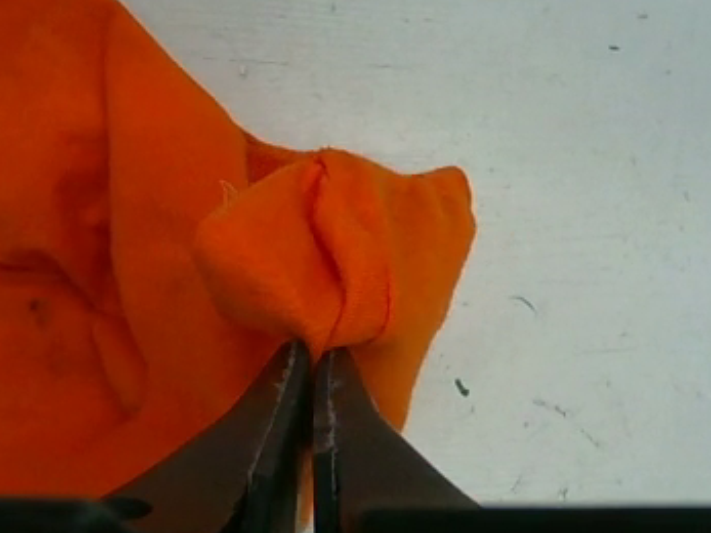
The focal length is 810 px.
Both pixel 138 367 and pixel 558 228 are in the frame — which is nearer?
pixel 138 367

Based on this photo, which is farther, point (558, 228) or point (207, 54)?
point (558, 228)

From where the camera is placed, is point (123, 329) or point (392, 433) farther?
point (123, 329)

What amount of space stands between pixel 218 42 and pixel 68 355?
13.7cm

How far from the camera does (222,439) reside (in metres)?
0.098

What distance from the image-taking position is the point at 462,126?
342 mm

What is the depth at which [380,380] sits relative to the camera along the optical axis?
0.155 m

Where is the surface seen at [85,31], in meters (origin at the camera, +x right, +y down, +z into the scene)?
(-0.092, -0.080, 0.272)

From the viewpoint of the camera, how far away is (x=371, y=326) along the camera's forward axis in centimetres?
14.7

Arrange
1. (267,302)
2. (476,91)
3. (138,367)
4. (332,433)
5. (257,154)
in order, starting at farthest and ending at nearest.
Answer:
1. (476,91)
2. (257,154)
3. (138,367)
4. (267,302)
5. (332,433)

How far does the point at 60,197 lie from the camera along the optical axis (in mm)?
269

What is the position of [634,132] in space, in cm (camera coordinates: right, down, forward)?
(12.4, -5.9, 35.8)

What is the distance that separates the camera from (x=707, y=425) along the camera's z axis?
354mm

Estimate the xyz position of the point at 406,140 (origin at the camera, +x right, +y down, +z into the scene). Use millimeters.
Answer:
(21, -52, 337)

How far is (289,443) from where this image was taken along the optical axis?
0.097 meters

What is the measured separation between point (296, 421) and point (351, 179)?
2.32 inches

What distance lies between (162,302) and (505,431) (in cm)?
16.0

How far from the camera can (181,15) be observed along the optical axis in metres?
0.322

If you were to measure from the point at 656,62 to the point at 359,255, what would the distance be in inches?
10.60

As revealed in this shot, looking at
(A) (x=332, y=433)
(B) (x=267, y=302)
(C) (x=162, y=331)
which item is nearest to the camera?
(A) (x=332, y=433)

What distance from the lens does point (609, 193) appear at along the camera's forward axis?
0.353m

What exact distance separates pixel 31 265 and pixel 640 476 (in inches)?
10.34

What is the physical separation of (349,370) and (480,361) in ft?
0.700
